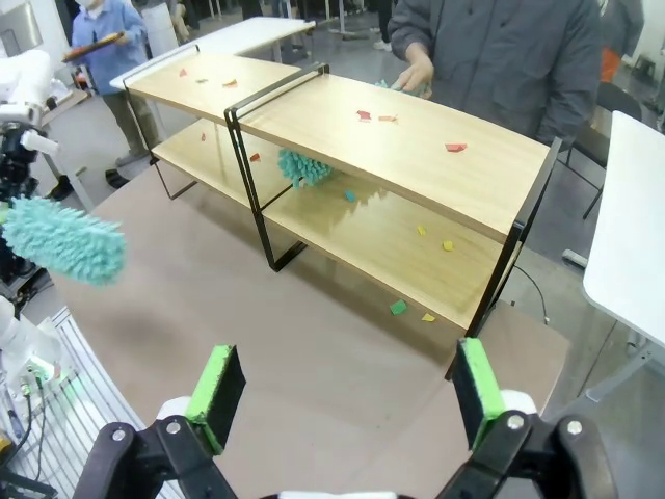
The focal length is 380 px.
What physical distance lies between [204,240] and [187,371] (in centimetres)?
32.2

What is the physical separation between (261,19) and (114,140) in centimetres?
171.0

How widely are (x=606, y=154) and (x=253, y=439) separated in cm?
215.0

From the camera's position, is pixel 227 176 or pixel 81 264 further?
pixel 227 176

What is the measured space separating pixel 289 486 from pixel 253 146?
664 mm

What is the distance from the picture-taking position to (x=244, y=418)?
562 mm

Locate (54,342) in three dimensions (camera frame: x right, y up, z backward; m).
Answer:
(-0.750, -0.231, -0.798)

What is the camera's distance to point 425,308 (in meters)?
0.490

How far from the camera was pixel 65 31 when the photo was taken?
3.753 metres

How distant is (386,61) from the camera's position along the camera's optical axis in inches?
130.09

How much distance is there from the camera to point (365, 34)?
3.952m

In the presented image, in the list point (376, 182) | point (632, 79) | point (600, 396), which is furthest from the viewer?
point (632, 79)

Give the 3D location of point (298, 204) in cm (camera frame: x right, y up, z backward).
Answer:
(-6.0, 9.1, -64.7)

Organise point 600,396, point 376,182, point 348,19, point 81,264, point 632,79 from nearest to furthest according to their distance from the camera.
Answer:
point 376,182
point 81,264
point 600,396
point 632,79
point 348,19

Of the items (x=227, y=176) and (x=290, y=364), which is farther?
(x=227, y=176)

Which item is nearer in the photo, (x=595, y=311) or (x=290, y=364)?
(x=290, y=364)

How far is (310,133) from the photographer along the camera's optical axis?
0.462m

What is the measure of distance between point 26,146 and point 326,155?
1.797ft

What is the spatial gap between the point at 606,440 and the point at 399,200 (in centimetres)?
126.5

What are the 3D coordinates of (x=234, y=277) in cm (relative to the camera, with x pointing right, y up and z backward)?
(-20.3, -4.2, -75.5)

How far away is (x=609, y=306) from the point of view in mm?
619

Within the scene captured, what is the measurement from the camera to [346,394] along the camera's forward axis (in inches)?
22.84

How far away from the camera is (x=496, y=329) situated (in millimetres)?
628
